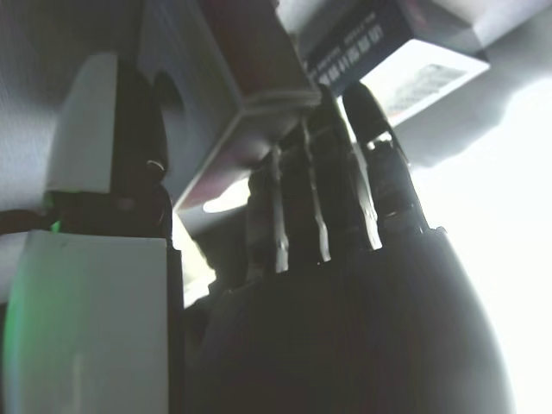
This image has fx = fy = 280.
Query: Tell me the distance from the viewpoint to the surface at [483, 128].
Result: Roughly 46.3 cm from the viewpoint.
Query: depth of the surface at [495, 103]
Result: Around 43.6 cm.
Query: The surface at [13, 126] closer than the surface at [450, 109]? True or false?
Result: True
Query: What distance is the surface at [442, 169] from the camera at?
Result: Somewhere near 52.5 cm.
